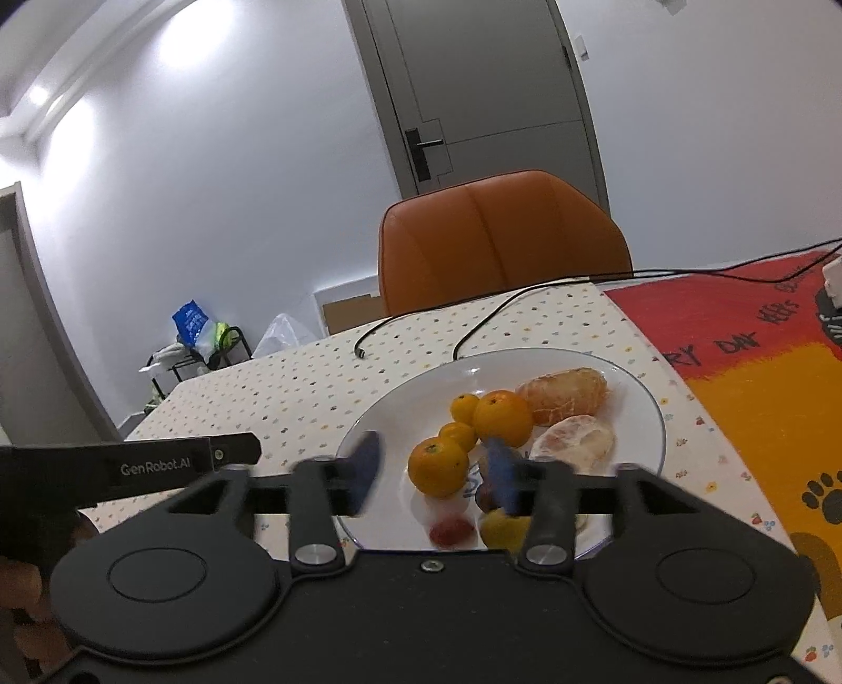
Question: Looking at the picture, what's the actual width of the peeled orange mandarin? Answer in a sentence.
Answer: Side to side, the width of the peeled orange mandarin is about 3.2 cm.

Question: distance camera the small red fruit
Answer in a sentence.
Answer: The distance between the lens and the small red fruit is 20.5 cm.

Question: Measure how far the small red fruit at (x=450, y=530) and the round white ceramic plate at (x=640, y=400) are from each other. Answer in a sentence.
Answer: The vector from the small red fruit to the round white ceramic plate has a length of 14.0 cm.

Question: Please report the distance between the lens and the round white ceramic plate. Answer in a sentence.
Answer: Looking through the camera, the round white ceramic plate is about 22.2 cm away.

